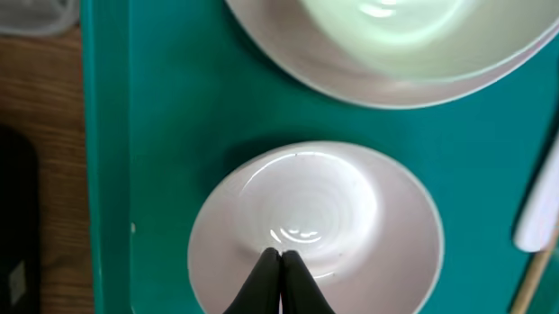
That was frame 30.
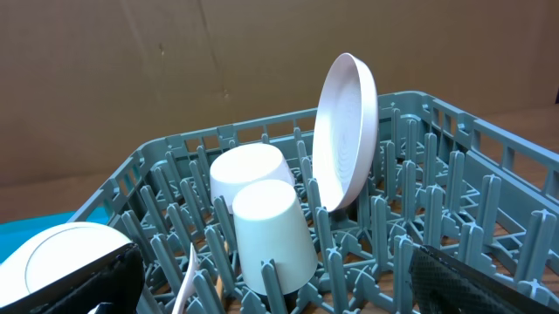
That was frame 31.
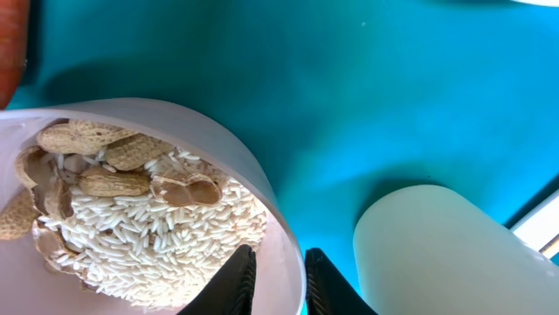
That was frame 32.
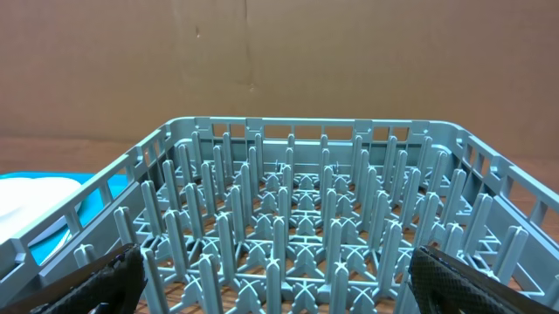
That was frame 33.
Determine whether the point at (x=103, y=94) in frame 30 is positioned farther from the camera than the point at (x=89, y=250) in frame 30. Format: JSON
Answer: {"result": false}
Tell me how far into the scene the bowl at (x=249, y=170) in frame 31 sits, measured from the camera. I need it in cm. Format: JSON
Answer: {"result_cm": 34.9}
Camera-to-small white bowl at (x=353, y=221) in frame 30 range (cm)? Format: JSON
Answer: {"result_cm": 17.7}
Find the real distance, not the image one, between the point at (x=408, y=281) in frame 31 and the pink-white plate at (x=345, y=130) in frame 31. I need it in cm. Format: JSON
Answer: {"result_cm": 18.9}
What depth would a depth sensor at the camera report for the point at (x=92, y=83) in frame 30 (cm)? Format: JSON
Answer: {"result_cm": 14.3}
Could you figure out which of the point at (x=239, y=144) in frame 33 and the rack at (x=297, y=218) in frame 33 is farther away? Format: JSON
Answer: {"result": "point at (x=239, y=144) in frame 33"}
